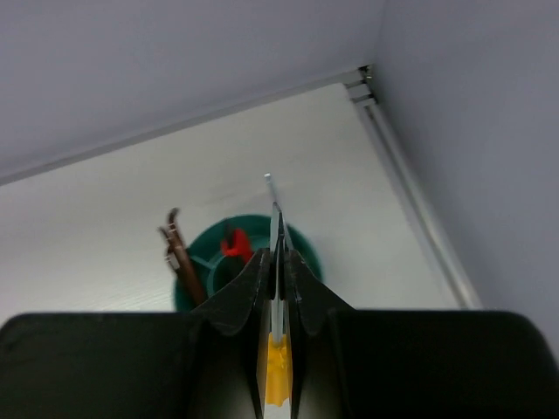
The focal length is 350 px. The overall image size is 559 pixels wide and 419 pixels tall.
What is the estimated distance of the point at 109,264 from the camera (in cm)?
44.7

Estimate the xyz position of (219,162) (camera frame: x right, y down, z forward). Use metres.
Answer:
(-0.080, -0.064, 0.486)

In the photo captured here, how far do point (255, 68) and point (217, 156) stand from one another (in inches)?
5.29

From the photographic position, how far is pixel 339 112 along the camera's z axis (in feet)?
1.639

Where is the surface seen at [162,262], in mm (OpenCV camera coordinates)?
(-147, 70, 442)

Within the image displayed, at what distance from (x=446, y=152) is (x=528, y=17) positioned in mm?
172

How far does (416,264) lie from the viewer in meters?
0.412

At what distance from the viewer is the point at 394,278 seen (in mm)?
409

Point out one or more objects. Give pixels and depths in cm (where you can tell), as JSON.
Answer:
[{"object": "green cup", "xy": [306, 247], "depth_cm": 34.0}, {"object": "yellow screwdriver", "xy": [278, 371]}]

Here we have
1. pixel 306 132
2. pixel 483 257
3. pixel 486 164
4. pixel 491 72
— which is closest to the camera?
pixel 491 72

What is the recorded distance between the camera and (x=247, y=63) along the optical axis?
1.535 feet

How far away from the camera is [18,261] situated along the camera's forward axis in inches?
18.09

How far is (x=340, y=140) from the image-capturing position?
48.2 centimetres

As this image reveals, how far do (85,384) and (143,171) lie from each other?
49.8 centimetres

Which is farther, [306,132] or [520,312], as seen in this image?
[306,132]

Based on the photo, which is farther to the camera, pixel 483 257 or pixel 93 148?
pixel 93 148

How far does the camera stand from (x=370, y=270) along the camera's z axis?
41.5 centimetres

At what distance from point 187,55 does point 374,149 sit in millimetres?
277
